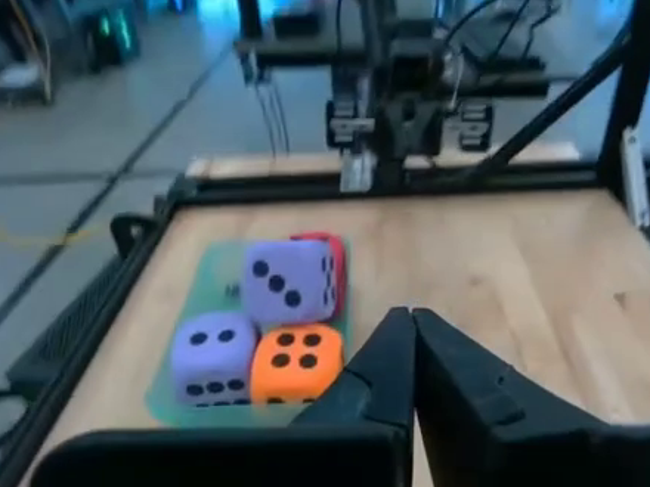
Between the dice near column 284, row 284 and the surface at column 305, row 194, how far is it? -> approximately 35.0 centimeters
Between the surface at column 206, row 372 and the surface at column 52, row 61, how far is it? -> approximately 462.4 centimeters
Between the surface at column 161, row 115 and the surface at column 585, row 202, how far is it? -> approximately 325.4 centimeters
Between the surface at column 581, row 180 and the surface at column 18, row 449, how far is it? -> approximately 81.5 centimeters
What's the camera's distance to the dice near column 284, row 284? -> approximately 47.3 centimeters
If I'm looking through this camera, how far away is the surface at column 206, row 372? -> approximately 44.3 centimeters
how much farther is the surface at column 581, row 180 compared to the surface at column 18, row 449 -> approximately 27.6 centimeters
